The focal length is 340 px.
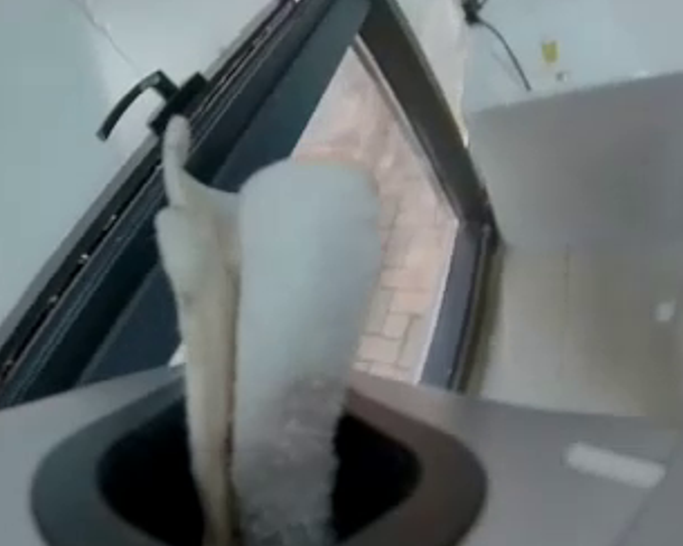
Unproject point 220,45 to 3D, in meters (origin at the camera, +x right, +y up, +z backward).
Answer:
(-0.165, 0.341, -0.410)

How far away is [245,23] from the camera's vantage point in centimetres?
44.7

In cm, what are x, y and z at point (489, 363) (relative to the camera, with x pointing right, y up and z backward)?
(39.4, -24.4, -93.8)

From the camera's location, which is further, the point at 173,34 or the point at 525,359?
the point at 525,359

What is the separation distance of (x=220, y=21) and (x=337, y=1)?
0.193 metres

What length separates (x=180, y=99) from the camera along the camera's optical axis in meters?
0.311

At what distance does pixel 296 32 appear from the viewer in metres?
0.359

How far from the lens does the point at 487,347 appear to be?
967 mm

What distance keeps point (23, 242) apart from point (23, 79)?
17.2cm

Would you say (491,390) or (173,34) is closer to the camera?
(173,34)

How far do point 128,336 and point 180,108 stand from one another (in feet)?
0.826

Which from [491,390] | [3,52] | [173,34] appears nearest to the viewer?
[3,52]

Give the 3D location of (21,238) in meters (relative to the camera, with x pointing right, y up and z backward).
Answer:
(-0.301, 0.018, -0.230)

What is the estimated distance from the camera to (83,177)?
0.901 feet

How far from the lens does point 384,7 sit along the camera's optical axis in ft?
1.808

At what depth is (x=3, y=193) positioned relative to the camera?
0.207 m

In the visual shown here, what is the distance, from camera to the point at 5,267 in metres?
0.221

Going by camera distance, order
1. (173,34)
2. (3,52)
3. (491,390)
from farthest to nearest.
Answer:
(491,390), (173,34), (3,52)

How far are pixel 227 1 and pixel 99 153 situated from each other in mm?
348

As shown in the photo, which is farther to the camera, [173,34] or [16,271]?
[173,34]

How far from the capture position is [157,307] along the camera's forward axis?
24.3 cm

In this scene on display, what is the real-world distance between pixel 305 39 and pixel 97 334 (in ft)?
1.372

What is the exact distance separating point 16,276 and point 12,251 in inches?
1.01
